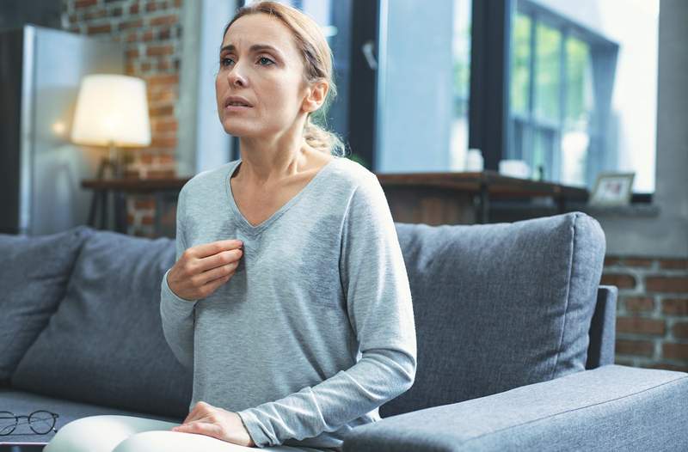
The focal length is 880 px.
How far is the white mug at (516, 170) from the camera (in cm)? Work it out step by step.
Opposite edges: (498, 166), (530, 171)
True span: about 13.4 cm
Span in the image = sqrt((530 - 498)^2 + (171 - 166)^2) = 32 px
Distance from the camera = focal length * true span / span in the image = 880 * 13.4 / 32 = 368.5 cm
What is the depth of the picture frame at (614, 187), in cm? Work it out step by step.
Opposite edges: (591, 190), (632, 190)
True span: about 16.5 cm
Span in the image = 632 - 591 = 41 px
Distance from the camera = focal length * true span / span in the image = 880 * 16.5 / 41 = 354.1 cm
